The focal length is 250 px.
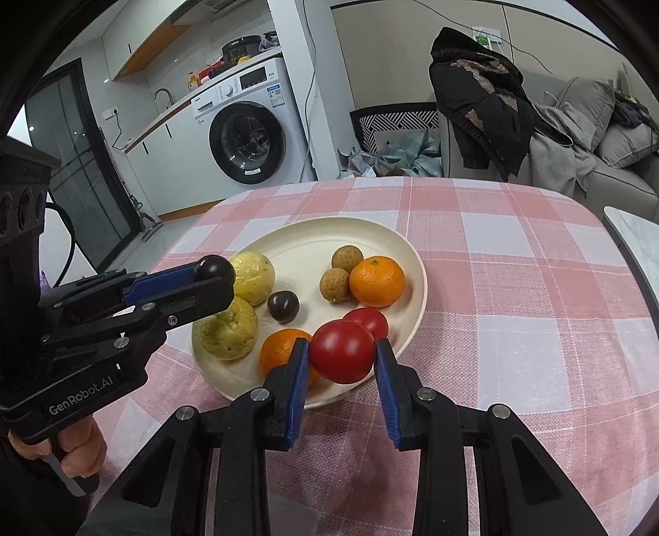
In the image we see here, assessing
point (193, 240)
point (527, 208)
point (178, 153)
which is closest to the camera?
point (527, 208)

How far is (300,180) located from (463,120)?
2.762 feet

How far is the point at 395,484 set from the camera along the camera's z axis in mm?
104

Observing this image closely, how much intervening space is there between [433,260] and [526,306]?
0.307 feet

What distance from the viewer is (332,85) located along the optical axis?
3.176ft

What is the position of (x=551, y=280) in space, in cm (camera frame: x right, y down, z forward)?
(18.8, -0.5, 16.9)

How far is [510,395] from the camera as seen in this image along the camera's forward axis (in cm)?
12.1

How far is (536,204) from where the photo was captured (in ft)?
0.816

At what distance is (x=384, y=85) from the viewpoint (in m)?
1.154

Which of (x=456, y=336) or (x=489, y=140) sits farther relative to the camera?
(x=489, y=140)

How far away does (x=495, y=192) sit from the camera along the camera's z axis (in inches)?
11.17

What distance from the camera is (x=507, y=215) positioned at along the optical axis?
0.801 ft

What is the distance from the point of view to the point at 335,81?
0.995m

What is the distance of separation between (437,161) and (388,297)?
138.4 centimetres

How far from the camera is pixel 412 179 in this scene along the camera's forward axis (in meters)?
0.344

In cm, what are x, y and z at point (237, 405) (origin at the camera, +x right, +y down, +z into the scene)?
(-3.4, 3.9, 7.2)

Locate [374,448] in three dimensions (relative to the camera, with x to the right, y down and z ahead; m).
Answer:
(0.019, 0.093, 0.122)

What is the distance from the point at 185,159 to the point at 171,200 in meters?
0.514

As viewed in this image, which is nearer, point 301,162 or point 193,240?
point 193,240

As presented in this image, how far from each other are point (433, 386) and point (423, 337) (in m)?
0.038

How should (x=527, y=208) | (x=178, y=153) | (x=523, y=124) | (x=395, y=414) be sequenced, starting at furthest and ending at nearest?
1. (x=178, y=153)
2. (x=523, y=124)
3. (x=527, y=208)
4. (x=395, y=414)

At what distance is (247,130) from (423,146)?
3.488 feet

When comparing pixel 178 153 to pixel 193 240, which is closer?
pixel 193 240
